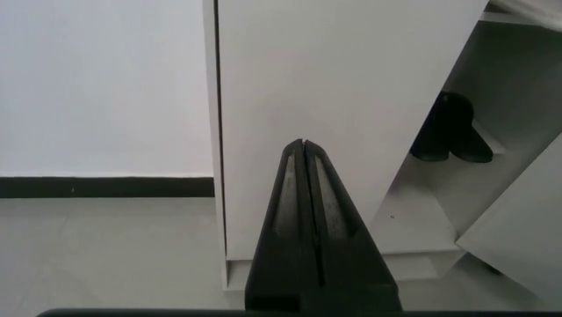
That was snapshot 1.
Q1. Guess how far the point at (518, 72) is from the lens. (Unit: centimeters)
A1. Roughly 44.4 cm

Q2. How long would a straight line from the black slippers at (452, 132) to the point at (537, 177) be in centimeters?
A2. Roughly 12.6 cm

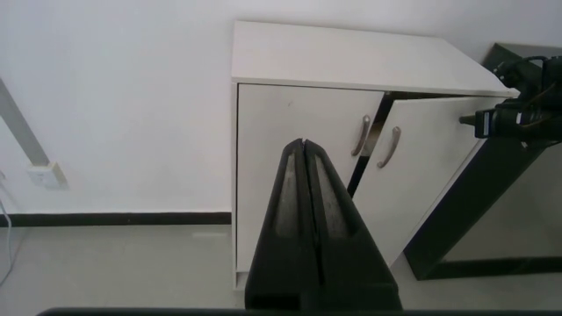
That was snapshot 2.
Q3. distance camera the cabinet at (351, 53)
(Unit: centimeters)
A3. Roughly 51.3 cm

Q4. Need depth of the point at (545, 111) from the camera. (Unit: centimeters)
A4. Roughly 39.3 cm

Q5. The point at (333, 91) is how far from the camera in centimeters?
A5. Roughly 42.6 cm

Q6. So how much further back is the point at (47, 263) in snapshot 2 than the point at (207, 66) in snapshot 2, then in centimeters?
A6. Roughly 23.5 cm

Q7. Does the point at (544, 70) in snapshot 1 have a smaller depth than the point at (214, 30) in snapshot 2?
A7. Yes

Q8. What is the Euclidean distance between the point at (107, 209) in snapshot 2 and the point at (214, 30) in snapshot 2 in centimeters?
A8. Roughly 70.7 cm

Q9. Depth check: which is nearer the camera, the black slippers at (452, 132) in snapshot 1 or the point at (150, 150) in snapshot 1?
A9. The black slippers at (452, 132) in snapshot 1

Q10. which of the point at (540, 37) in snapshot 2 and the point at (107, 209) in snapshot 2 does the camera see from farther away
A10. The point at (107, 209) in snapshot 2

